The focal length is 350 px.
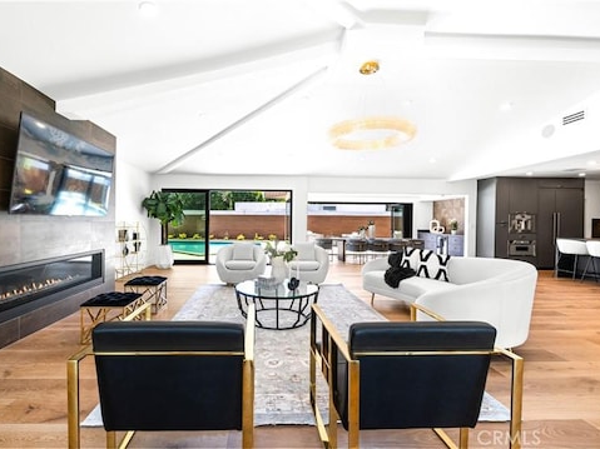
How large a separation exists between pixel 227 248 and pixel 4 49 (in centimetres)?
416

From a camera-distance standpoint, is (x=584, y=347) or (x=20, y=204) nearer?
(x=20, y=204)

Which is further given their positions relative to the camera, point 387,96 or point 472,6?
point 387,96

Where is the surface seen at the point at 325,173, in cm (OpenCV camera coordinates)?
(59, -129, 898)

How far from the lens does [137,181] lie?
7694mm

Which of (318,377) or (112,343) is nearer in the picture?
(112,343)

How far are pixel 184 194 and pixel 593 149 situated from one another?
7.95 metres

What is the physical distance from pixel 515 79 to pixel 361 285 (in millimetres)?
3798

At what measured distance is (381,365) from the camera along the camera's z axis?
1.55 m

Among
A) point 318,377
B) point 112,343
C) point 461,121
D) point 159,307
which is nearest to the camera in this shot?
point 112,343

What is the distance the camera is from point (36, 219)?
3.43 m

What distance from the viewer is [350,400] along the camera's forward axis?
4.92ft

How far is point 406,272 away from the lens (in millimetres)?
4898

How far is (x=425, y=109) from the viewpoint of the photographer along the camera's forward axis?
5834mm

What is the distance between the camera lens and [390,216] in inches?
562

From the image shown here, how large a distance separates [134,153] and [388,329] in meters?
6.31

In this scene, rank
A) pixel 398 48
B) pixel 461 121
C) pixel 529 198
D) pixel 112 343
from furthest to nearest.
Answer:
pixel 529 198
pixel 461 121
pixel 398 48
pixel 112 343

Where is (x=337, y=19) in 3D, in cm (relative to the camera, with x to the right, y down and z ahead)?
(29, -167, 292)

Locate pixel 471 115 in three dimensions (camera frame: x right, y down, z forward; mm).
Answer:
(2789, -1796, 6135)

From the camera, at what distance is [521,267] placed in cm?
360

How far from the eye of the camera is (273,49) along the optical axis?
10.8ft

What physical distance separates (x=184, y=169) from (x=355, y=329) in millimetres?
7598

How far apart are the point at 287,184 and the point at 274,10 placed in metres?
6.38
